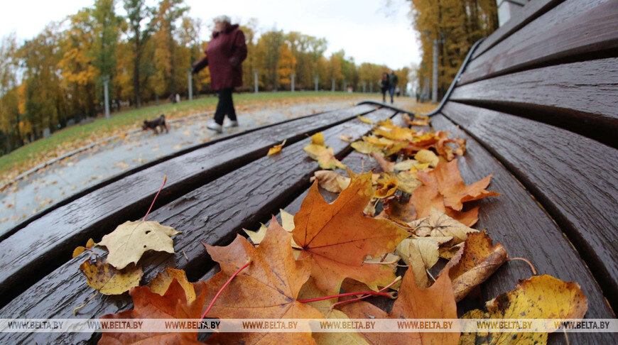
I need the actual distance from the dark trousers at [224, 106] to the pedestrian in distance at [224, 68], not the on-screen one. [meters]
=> About 0.563 meters, straight-line.
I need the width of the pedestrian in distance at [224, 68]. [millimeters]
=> 661 millimeters
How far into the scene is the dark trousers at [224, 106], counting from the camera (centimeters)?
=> The depth is 474.5 centimeters.
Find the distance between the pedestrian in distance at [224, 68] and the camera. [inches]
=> Maybe 173.6 inches.
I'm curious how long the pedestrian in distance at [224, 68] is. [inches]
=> 62.8 inches end to end.
